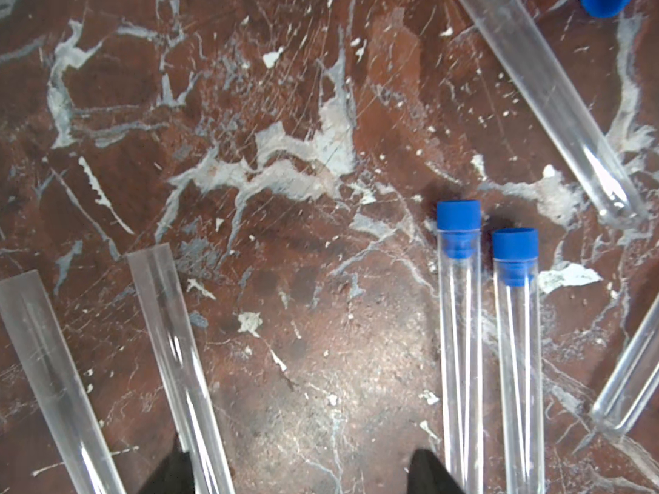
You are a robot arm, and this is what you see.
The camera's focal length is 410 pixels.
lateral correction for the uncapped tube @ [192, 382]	Left
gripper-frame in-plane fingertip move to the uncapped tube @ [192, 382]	4.3 centimetres left, 3.3 centimetres down
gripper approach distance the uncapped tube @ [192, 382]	6.0 centimetres
